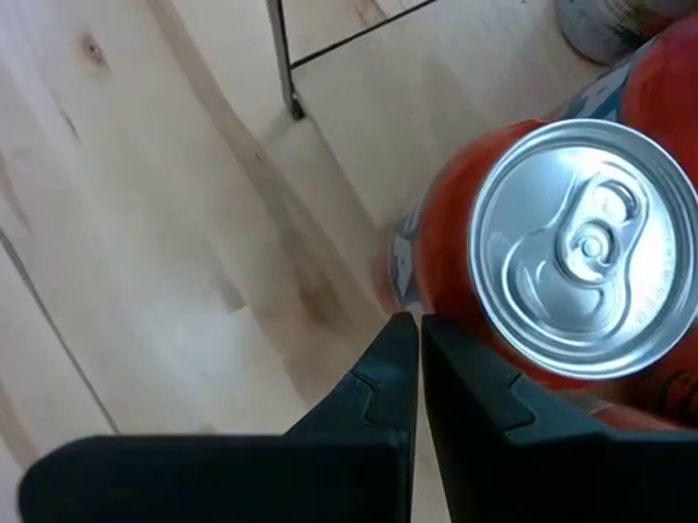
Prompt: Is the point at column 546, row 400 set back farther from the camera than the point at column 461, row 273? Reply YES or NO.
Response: NO

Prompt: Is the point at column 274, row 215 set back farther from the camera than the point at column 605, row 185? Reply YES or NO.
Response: YES

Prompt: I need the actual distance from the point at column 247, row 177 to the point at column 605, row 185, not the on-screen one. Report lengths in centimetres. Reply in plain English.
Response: Somewhere around 19.4 cm.

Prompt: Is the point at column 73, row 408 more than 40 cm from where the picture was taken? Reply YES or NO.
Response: NO

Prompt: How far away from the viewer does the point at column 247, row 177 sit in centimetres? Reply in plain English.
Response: 25.5 cm from the camera.

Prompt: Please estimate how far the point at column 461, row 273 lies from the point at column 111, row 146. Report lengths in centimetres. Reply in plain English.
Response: Roughly 22.1 cm.

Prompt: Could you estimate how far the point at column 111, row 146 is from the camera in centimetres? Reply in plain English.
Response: About 25.1 cm.

